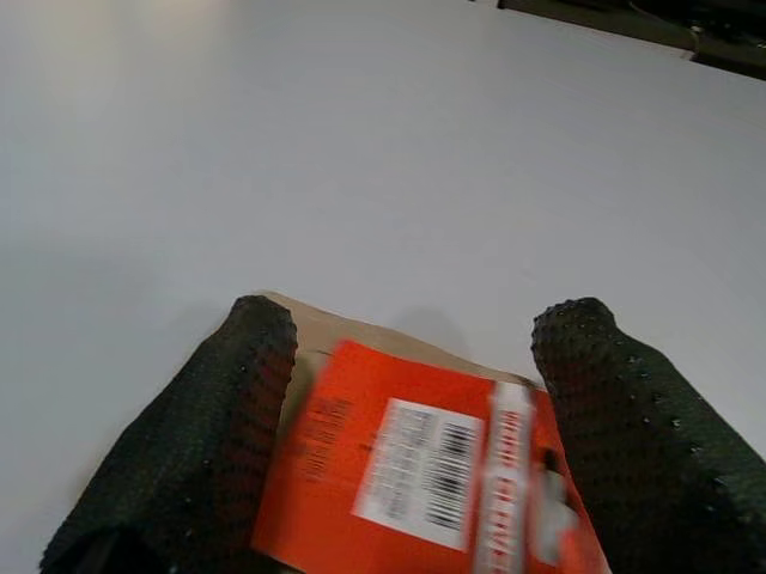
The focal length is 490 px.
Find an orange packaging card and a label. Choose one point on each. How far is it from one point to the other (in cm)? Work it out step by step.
Orange packaging card: pixel (402, 466), depth ≈ 9.2 cm
Label: pixel (415, 493), depth ≈ 8.9 cm
Gap in the image plane ≈ 0.4 cm
Depth gap = 9.2 − 8.9 = 0.3 cm
Total distance = √(gap in the image plane² + depth gap²) = √(0.4² + 0.3²) = 0.5 cm
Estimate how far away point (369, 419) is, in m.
0.099
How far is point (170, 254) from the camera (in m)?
0.144
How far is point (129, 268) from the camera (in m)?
0.138
